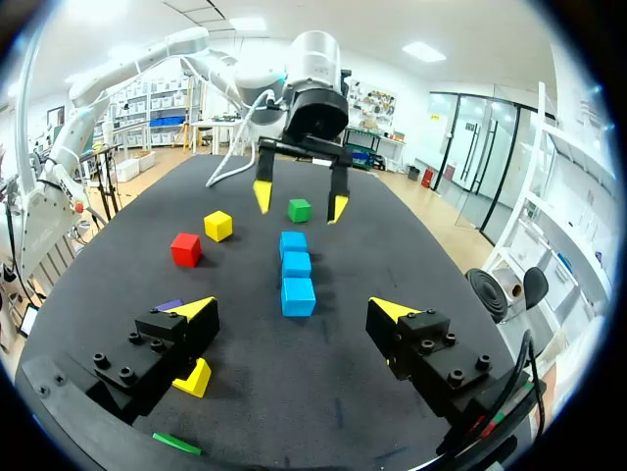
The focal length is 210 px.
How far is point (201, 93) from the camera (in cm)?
330.2
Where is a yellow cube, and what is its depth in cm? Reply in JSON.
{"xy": [218, 223], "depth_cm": 27.3}
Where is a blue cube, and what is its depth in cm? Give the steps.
Position in the image: (297, 291)
Opposite edges: (281, 297), (314, 297)
Apparent size = 314 - 281 = 33 px
Actual size ~ 3.2 cm
Depth = focal length * actual size / apparent size = 210 * 3.2 / 33 = 20.4 cm
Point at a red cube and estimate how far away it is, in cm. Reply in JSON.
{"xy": [186, 245], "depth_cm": 22.2}
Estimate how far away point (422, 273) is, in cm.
29.2
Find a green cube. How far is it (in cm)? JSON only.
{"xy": [299, 210], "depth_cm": 35.3}
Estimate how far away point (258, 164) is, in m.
0.251
